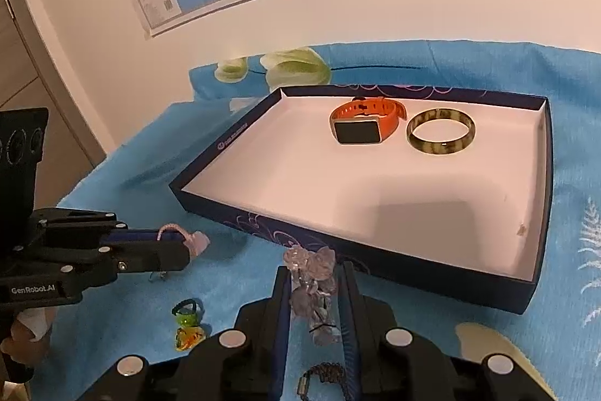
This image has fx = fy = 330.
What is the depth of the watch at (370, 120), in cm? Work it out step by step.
Physical size: about 6.2 cm
Edge pixels: (330, 120), (398, 120)
Apparent size = 398 - 330 = 68 px
Depth = focal length * physical size / apparent size = 330 * 6.2 / 68 = 30.1 cm
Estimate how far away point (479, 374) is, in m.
0.066
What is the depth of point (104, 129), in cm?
118.5
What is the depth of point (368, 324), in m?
0.086
